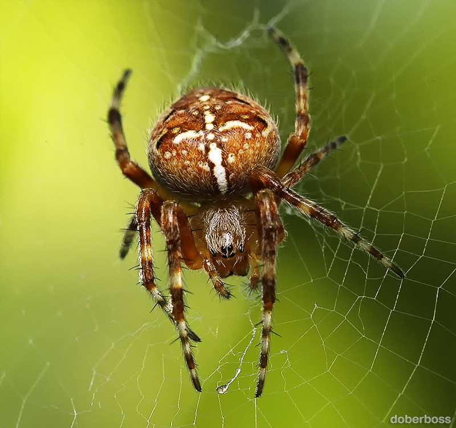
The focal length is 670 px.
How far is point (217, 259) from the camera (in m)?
0.052
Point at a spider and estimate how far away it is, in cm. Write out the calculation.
Position in the image: (222, 196)
Edge pixels: (199, 390), (270, 27)
Size in pixels = √((270 − 199)² + (390 − 27)²) = 370 px
Actual size ≈ 2.9 cm
Distance = focal length × actual size ÷ size in pixels = 670 × 2.9 ÷ 370 = 5.3 cm
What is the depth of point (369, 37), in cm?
6.9
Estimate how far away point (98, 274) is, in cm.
6.9
